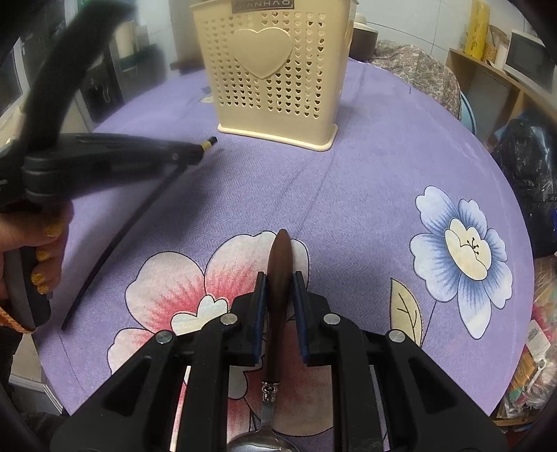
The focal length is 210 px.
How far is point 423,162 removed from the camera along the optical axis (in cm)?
19.5

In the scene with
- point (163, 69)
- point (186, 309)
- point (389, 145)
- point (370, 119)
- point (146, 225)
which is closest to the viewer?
point (186, 309)

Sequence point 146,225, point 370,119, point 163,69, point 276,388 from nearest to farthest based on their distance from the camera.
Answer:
point 276,388, point 146,225, point 370,119, point 163,69

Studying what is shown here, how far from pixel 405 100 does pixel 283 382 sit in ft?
1.45

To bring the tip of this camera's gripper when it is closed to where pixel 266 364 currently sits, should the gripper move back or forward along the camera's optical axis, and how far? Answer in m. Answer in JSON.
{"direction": "back", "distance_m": 0.032}

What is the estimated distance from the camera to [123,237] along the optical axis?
14.9cm

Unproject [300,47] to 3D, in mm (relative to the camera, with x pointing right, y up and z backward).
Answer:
(16, 135, -121)

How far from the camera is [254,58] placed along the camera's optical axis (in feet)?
0.46

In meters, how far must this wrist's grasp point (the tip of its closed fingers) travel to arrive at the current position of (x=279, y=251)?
0.02

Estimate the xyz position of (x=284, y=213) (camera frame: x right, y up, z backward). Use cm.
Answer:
(0.4, 0.8, -16.0)

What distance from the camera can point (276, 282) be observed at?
0.387 feet

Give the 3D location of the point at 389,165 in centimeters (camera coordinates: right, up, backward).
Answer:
(11.1, 5.9, -19.0)

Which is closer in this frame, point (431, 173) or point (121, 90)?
point (431, 173)

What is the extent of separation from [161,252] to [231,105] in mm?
159

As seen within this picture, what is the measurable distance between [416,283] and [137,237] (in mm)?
217

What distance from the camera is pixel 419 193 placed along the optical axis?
17.0 centimetres

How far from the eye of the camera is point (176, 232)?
15.2 cm

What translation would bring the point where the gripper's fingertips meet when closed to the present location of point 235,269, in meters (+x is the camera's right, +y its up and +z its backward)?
(-0.030, 0.007, -0.006)

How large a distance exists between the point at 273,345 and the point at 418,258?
0.390ft

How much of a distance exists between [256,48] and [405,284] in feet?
0.70

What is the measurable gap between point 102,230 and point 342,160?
24.2cm

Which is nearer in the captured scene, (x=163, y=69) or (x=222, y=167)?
(x=222, y=167)

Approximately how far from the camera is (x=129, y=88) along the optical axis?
0.63 metres

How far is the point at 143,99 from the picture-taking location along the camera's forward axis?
1.111ft

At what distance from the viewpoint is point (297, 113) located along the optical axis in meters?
0.18

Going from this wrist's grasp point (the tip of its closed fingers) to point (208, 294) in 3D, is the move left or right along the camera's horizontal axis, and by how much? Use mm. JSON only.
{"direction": "left", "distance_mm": 46}

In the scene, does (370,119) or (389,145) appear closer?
(389,145)
